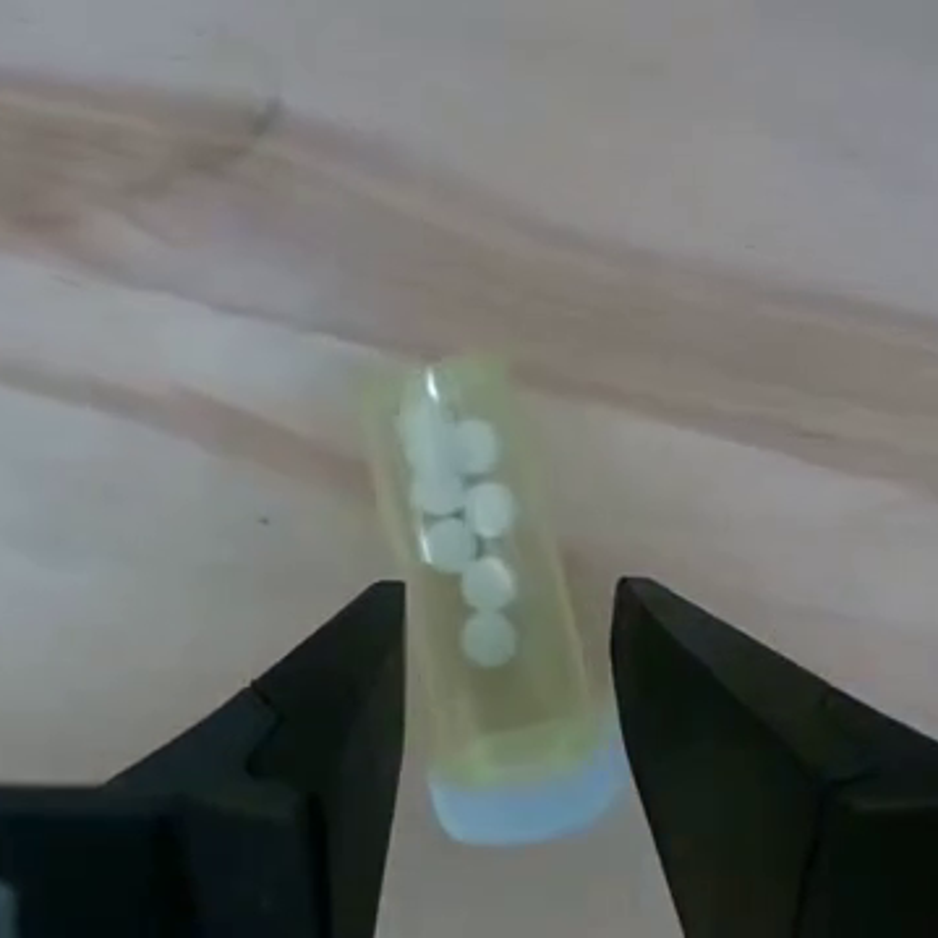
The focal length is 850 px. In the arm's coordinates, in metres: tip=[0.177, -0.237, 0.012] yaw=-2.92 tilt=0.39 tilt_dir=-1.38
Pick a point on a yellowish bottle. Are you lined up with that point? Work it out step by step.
Yellowish bottle: pixel (484, 612)
Going straight down, the gripper lands at: (506, 597)
Offset right in the picture: about -0.003 m
Offset up in the picture: about -0.002 m
Picture right, in the arm's axes = (cos(yaw), sin(yaw)) = (cos(-2.92), sin(-2.92)) = (-0.976, -0.220)
Picture up, in the arm's axes = (-sin(yaw), cos(yaw)) = (0.220, -0.976)
Move = offset right * picture right + offset up * picture up = -0.003 * (-0.976, -0.220) + (-0.002) * (0.220, -0.976) = (0.002, 0.003) m
New position = tip + move = (0.177, -0.237) + (0.002, 0.003) = (0.179, -0.234) m
Length of the move = sqrt(0.002^2 + 0.003^2) = 0.004 m
Lined up (within 0.02 m)? 0.004 < 0.02, so yes
